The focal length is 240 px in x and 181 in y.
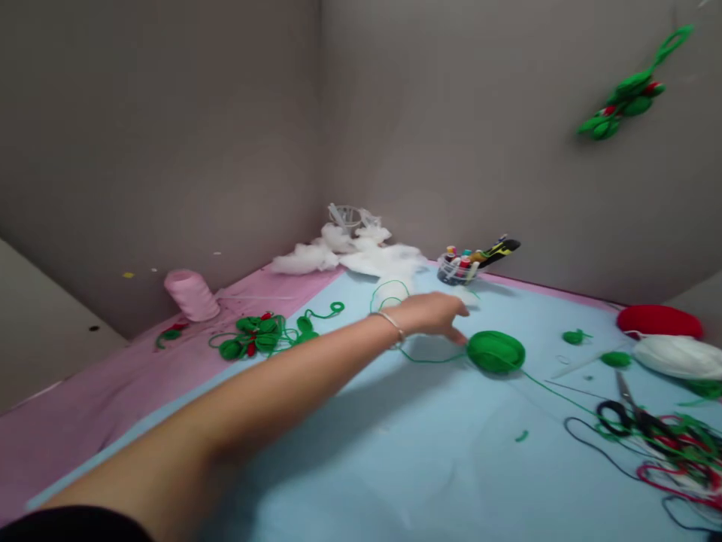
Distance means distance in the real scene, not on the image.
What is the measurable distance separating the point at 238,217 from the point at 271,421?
0.741m

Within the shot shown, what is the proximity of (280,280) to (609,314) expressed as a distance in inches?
26.17

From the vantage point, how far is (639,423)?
30.7cm

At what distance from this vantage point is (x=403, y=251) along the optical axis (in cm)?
56.5

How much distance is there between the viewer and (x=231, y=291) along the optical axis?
1.491ft

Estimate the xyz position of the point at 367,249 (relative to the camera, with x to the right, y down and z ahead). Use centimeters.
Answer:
(1.4, -6.6, 54.1)

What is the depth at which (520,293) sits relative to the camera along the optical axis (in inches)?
20.59

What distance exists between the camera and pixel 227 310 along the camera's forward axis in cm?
40.7

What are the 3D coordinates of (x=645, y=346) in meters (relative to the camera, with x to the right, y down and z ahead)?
(0.438, 0.156, 0.395)

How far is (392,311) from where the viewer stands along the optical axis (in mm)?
260

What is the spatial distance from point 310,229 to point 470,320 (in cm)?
52.1

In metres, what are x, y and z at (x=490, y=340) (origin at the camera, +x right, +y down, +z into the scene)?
(0.174, 0.126, 0.332)

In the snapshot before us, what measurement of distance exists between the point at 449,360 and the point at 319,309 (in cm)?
23.1

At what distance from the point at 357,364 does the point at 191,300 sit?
0.954 feet

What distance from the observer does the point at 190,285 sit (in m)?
0.327

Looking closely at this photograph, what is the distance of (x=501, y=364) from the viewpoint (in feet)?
1.051

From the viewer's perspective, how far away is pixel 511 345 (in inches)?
12.78

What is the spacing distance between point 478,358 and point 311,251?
37.2 centimetres
